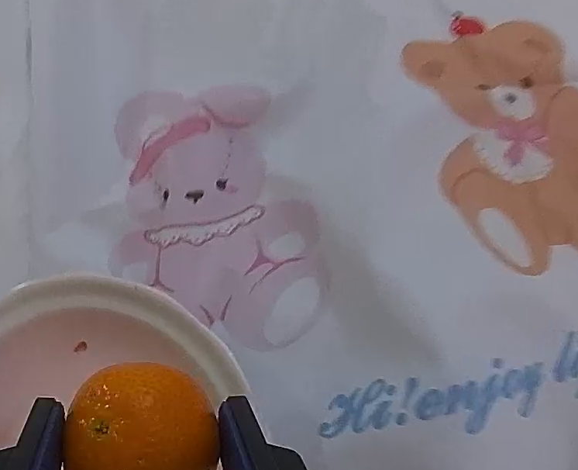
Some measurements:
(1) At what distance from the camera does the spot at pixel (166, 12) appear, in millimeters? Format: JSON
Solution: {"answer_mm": 285}
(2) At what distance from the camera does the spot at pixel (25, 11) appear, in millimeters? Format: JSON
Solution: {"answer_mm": 315}
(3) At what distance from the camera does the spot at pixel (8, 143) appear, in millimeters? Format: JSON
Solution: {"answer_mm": 264}
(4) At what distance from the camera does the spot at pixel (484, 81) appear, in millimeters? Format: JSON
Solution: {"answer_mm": 216}
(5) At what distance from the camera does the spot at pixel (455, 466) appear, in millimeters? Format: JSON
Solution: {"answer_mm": 154}
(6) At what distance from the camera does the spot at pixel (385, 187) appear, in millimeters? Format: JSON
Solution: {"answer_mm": 206}
